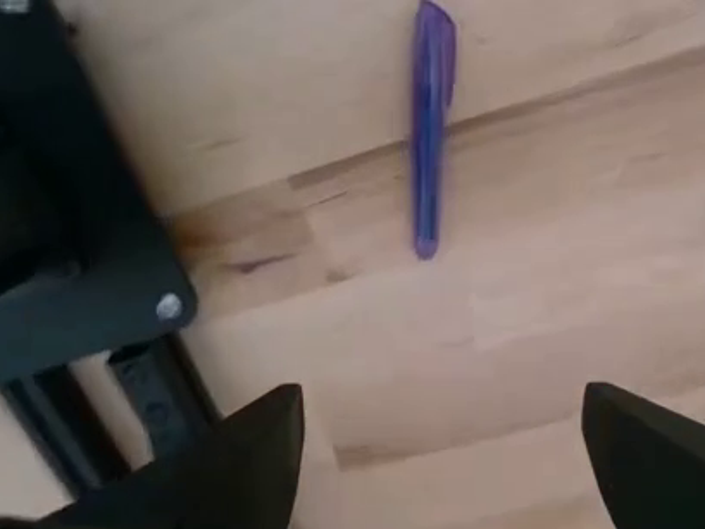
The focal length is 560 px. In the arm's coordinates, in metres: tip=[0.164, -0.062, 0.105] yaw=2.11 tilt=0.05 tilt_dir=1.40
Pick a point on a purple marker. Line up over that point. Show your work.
Purple marker: pixel (430, 126)
Spot straight below the gripper: (411, 250)
Gap right in the picture ≈ 0.006 m
Gap up in the picture ≈ 0.047 m
Picture right, in the arm's axes = (cos(yaw), sin(yaw)) = (cos(2.11), sin(2.11)) = (-0.513, 0.858)
Picture up, in the arm's axes = (-sin(yaw), cos(yaw)) = (-0.858, -0.513)
Move = gap right × picture right + gap up × picture up = 0.006 × (-0.513, 0.858) + 0.047 × (-0.858, -0.513) = (-0.043, -0.019) m
Goal = tip + move = (0.164, -0.062) + (-0.043, -0.019) = (0.121, -0.081) m
Length of the move = √((-0.043)² + (-0.019)²) = 0.047 m
Lined up before the move (within 0.02 m)? 0.047 ≥ 0.02, so no
